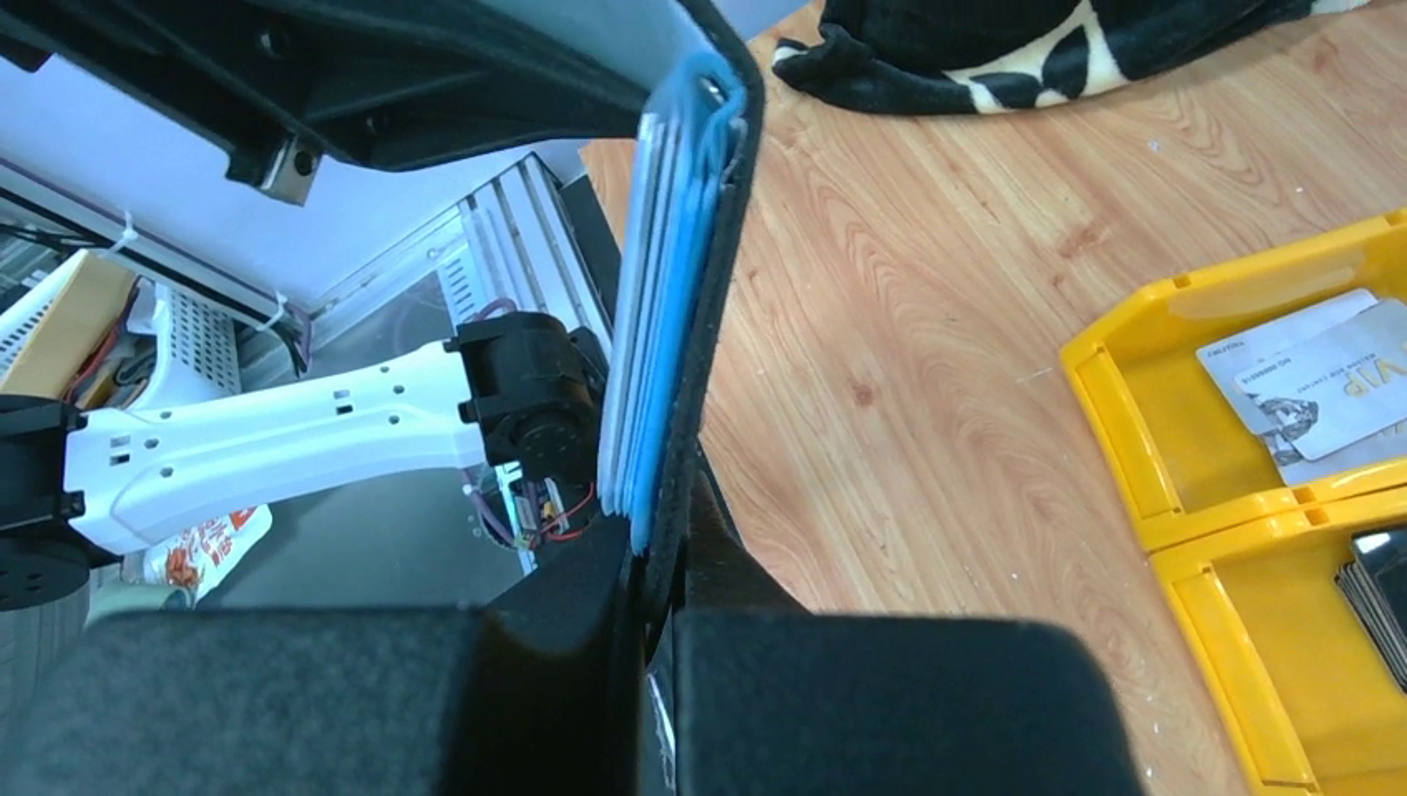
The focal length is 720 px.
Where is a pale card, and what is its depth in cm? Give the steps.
Location: (1326, 390)
Edge pixels: (1316, 335), (1367, 436)
Span in pixels = √((1367 - 1316)² + (436 - 335)²) = 113 px
True span ≈ 5.5 cm
Depth = focal length · true span / span in pixels = 720 · 5.5 / 113 = 35.0 cm
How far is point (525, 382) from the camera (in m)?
0.404
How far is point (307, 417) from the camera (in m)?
0.375
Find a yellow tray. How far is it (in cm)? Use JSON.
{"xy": [1188, 463], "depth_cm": 38.9}
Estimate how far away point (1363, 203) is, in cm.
40.4
